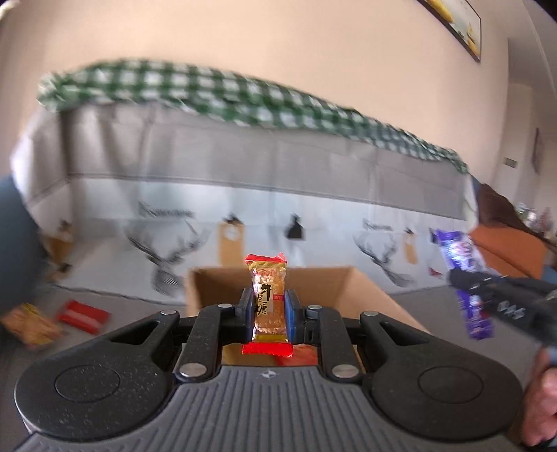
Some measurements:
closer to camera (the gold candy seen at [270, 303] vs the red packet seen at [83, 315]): The gold candy.
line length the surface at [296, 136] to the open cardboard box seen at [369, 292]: 43.6 cm.
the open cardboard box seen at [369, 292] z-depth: 39.9 cm.
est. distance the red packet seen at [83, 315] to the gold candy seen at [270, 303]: 35.7 cm.
